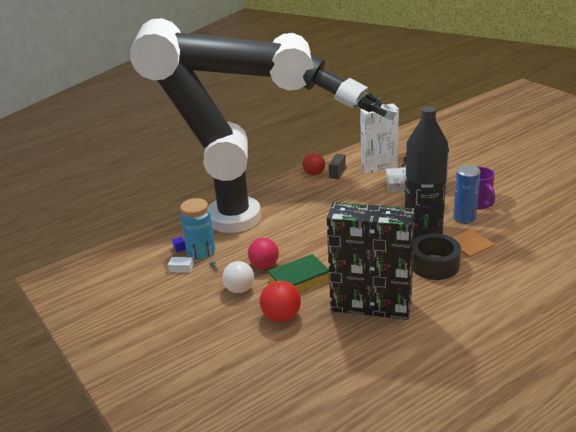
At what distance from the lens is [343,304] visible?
1387mm

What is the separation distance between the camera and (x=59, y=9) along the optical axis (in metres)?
4.297

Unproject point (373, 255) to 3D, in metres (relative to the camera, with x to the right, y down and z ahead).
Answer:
(0.160, 0.075, 1.306)

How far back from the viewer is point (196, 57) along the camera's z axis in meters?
1.491

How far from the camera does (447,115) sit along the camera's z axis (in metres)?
2.159

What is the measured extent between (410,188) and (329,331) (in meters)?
0.383

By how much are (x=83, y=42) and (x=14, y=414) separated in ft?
9.788

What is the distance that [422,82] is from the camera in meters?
4.190

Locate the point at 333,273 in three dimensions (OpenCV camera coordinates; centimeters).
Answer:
(8.7, 11.2, 135.2)

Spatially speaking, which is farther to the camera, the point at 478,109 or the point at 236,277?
the point at 478,109

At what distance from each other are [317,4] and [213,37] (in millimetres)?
4111

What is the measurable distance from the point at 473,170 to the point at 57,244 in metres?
1.953

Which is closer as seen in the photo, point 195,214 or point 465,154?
point 195,214

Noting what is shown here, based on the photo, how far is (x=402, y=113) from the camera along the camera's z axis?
383.0 centimetres

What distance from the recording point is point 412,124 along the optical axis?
211.9 centimetres

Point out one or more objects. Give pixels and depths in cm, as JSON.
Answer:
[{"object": "block", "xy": [178, 244], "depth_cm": 161.0}, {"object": "box", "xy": [396, 179], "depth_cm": 178.4}]

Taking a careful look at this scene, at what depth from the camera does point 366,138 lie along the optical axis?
1822 mm

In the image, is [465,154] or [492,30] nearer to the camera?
[465,154]
